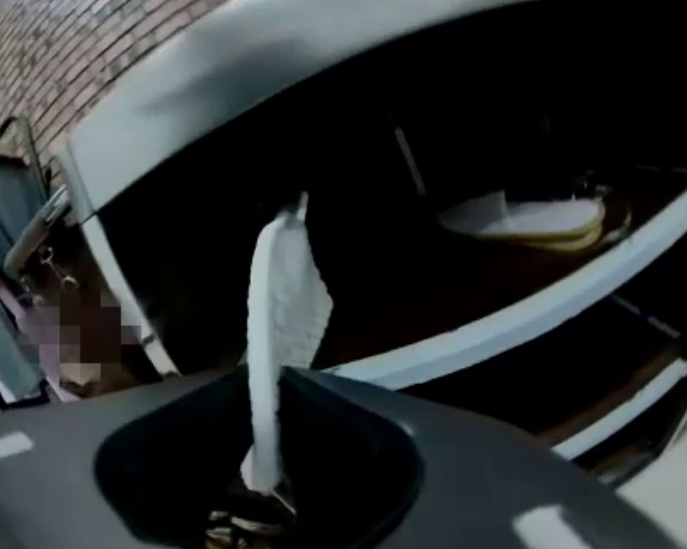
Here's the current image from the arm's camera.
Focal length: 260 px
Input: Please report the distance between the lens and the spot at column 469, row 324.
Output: About 24.2 centimeters.
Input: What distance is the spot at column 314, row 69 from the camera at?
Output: 11.8 centimeters from the camera.
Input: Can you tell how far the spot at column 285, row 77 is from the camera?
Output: About 11.9 centimeters from the camera.
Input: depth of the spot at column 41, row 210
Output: It's roughly 14.6 centimeters from the lens.
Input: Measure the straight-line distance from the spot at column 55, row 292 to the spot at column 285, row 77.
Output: approx 36.7 centimeters
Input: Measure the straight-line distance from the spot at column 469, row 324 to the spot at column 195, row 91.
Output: Somewhere around 28.9 centimeters.
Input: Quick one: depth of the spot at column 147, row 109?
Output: About 11.7 centimeters from the camera.
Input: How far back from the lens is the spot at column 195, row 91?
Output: 11.6 centimeters, roughly.
